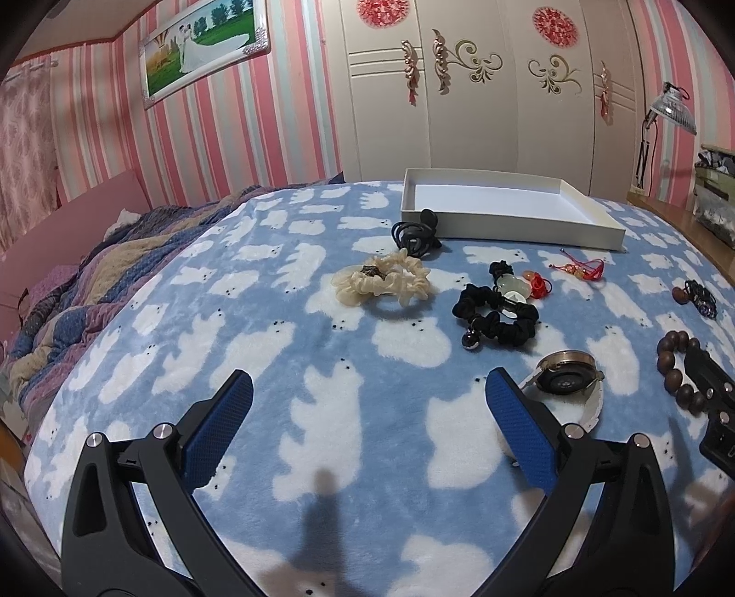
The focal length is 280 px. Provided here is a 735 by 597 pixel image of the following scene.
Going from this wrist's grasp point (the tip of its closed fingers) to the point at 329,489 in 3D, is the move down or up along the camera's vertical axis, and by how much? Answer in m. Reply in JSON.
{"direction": "down", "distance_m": 0.070}

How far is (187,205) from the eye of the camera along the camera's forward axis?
209.1cm

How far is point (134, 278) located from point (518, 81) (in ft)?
5.75

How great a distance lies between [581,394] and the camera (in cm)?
14.3

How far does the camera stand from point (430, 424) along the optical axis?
0.15 meters

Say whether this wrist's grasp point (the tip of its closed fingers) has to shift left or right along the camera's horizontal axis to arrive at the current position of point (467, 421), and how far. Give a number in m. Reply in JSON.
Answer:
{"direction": "right", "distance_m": 0.060}

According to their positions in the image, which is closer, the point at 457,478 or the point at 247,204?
the point at 457,478

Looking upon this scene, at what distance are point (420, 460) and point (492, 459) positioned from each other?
0.134 feet

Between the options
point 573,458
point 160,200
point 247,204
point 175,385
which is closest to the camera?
point 573,458

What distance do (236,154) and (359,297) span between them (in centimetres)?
210.5

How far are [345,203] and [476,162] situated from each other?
903 mm

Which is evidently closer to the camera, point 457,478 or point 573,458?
point 573,458

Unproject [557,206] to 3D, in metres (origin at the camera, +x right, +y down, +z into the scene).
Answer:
(0.342, -0.155, 0.410)

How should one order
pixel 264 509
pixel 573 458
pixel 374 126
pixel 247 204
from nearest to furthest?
pixel 573 458, pixel 264 509, pixel 247 204, pixel 374 126

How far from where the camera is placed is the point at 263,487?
12.4cm

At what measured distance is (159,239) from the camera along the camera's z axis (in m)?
1.04

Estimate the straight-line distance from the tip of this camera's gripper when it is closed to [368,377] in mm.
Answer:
58

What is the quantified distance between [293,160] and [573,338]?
1988 millimetres

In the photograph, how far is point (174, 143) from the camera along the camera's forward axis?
175.4cm

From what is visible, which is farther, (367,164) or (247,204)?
(367,164)

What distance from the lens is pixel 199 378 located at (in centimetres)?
18.9

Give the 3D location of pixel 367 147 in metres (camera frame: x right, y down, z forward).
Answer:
(0.003, -0.640, 1.130)

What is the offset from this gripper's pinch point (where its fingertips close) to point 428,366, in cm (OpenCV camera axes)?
(4.3, 1.5, 5.7)

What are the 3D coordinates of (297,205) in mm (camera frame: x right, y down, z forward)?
(-125, -158, 483)

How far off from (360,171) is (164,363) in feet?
3.89

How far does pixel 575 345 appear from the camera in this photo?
0.584 feet

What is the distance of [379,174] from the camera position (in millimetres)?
1196
